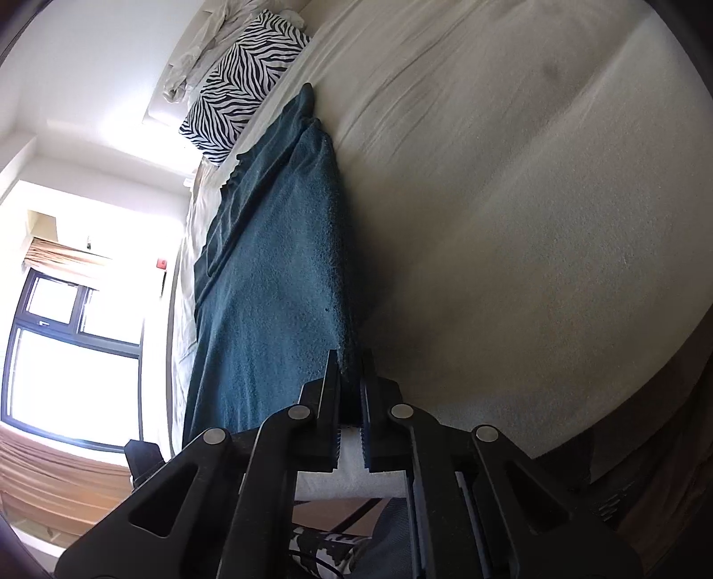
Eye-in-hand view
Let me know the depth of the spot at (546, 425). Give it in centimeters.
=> 7.8 cm
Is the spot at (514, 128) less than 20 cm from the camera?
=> yep
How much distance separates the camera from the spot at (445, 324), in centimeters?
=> 12.6 cm
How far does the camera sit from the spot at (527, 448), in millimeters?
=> 80 mm
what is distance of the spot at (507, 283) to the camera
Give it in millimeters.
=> 106 mm
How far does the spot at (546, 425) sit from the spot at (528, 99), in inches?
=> 6.6 in
